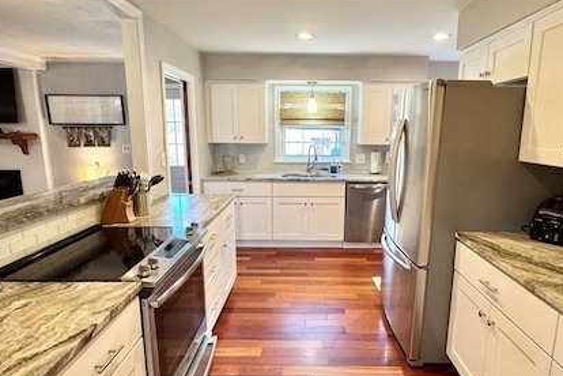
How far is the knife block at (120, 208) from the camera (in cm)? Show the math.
Edges: (117, 188), (117, 224)
Physical span ≈ 22.5 cm
Span in pixels = 224 - 188 = 36 px
Focal length ≈ 350 px
Depth = focal length · physical span / span in pixels = 350 · 22.5 / 36 = 218.8 cm
